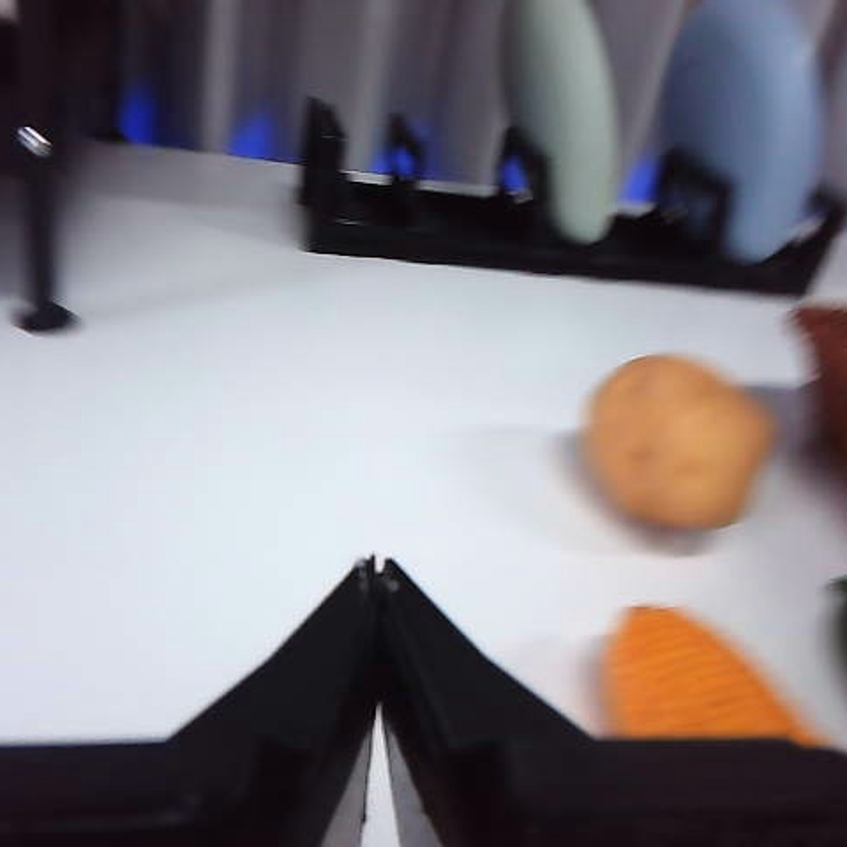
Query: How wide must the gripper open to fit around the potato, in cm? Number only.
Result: 7.4
